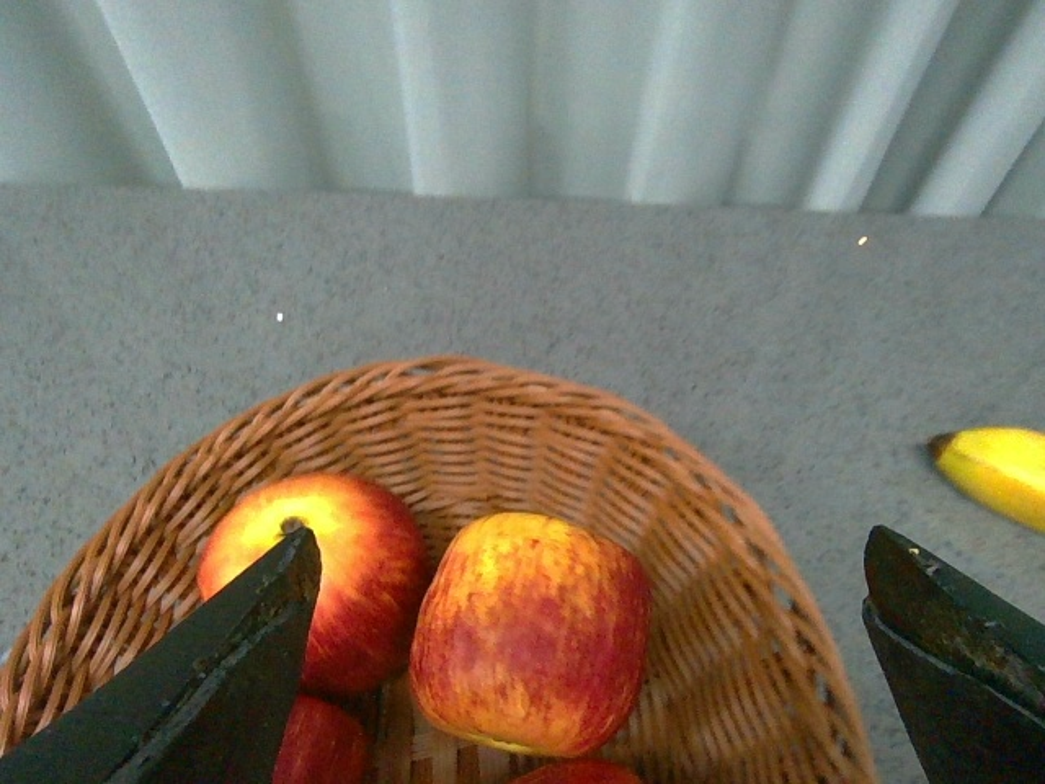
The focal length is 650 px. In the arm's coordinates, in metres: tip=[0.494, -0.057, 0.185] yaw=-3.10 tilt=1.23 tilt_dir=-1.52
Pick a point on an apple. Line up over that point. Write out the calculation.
Apple: pixel (533, 628)
Spot straight below the gripper: (549, 703)
Offset right in the picture ~ -0.004 m
Offset up in the picture ~ 0.017 m
Picture right, in the arm's axes = (cos(yaw), sin(yaw)) = (cos(-3.10), sin(-3.10)) = (-0.999, -0.042)
Picture up, in the arm's axes = (-sin(yaw), cos(yaw)) = (0.042, -0.999)
Move = offset right * picture right + offset up * picture up = -0.004 * (-0.999, -0.042) + 0.017 * (0.042, -0.999) = (0.005, -0.017) m
New position = tip + move = (0.494, -0.057) + (0.005, -0.017) = (0.499, -0.074) m
Length of the move = sqrt(0.005**2 + (-0.017)**2) = 0.018 m
Lined up before moving (within 0.02 m)? 0.018 < 0.02, so yes
